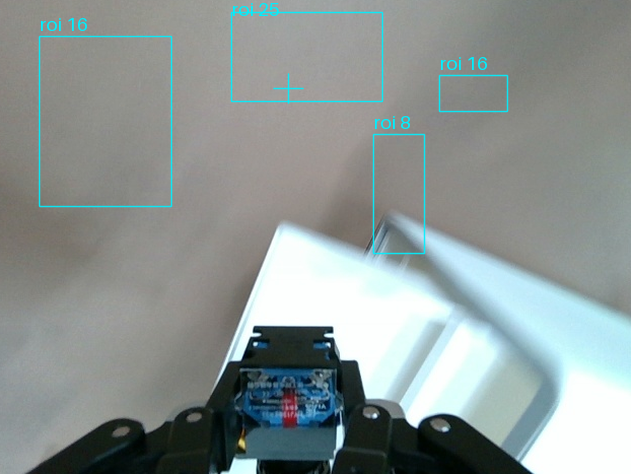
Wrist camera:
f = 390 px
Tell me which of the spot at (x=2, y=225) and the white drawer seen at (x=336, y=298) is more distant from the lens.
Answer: The spot at (x=2, y=225)
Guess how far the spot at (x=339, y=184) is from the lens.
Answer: Around 16.1 inches
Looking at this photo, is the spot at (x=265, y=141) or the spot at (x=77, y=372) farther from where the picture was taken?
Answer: The spot at (x=77, y=372)
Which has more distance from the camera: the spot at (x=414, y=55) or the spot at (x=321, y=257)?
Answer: The spot at (x=414, y=55)
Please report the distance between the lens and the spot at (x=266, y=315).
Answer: Around 10.7 inches
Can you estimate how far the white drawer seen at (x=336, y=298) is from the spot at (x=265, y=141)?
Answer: Around 7.5 inches
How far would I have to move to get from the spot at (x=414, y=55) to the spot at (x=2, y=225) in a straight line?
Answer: Around 17.4 inches
